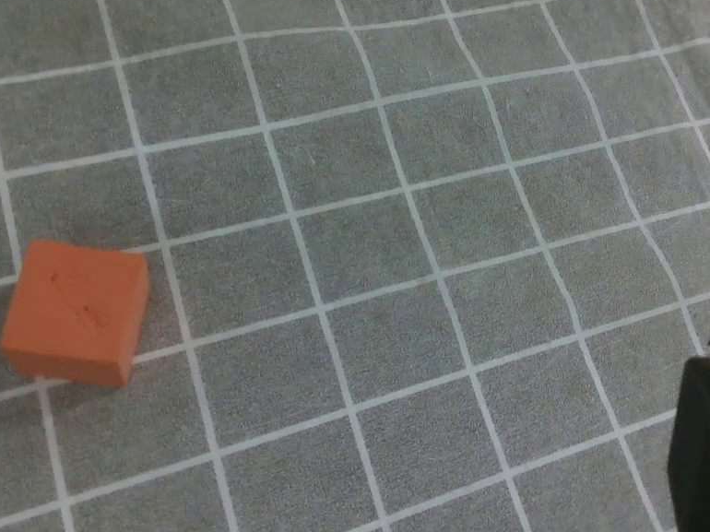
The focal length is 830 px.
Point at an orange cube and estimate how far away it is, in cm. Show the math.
Location: (76, 311)
Edges: (64, 380), (84, 247)
Apparent size = √((84 - 64)² + (380 - 247)²) = 134 px
Real size ≈ 4.5 cm
Distance from the camera = focal length · real size / apparent size = 830 · 4.5 / 134 = 27.9 cm
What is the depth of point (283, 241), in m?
0.321
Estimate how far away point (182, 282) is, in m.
0.304
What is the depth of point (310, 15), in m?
0.367
